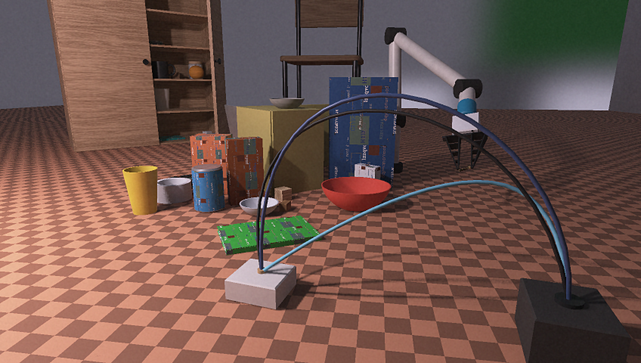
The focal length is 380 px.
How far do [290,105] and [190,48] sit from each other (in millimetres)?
1174

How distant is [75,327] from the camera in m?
0.49

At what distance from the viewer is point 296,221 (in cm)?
84.2

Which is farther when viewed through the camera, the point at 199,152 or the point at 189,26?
the point at 189,26

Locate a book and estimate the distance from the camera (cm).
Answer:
(273, 237), 75.4 cm

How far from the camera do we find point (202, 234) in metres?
0.80

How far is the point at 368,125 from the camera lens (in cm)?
112.1

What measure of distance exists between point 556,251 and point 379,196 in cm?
49.3

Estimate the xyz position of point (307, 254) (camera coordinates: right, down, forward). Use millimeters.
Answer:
(-25, 136, 706)

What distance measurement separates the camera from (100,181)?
1.23 m

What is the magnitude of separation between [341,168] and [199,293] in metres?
0.67

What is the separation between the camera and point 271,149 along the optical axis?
104.8 cm

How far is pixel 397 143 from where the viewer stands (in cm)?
134.3

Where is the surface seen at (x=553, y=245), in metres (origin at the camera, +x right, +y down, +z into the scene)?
(0.268, 0.073, 0.436)

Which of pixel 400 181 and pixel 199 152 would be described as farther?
pixel 400 181

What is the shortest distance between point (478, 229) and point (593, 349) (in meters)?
0.45

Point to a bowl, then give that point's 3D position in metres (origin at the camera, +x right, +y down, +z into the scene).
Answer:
(254, 204), at (-0.168, 0.058, 0.961)

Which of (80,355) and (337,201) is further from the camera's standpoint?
(337,201)

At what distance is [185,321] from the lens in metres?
0.51
